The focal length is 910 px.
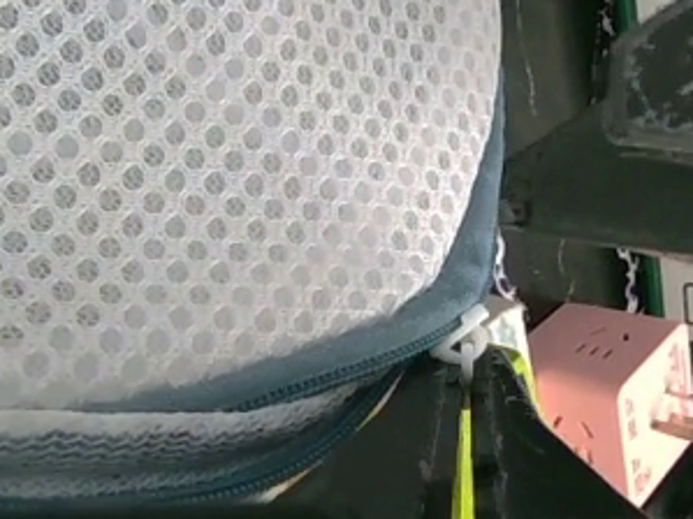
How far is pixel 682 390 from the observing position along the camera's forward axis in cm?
36.6

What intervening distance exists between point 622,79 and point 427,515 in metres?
0.05

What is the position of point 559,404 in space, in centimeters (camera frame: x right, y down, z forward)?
(8.4, 5.7, 35.1)

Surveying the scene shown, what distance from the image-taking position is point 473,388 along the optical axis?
12.0 cm

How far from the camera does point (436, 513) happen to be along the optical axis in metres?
0.08

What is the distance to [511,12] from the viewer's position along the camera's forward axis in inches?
13.73

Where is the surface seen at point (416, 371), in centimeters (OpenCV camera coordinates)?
(1.0, 1.6, 12.7)

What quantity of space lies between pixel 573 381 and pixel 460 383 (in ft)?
0.77

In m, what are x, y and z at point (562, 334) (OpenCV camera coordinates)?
(0.091, 0.032, 0.374)

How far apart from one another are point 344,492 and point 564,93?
0.32m

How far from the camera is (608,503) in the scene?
0.262ft

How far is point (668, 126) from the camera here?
97mm

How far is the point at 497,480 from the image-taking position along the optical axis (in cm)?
8.8

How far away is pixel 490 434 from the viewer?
101 mm

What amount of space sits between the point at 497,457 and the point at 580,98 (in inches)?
12.61

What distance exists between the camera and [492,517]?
0.256 feet
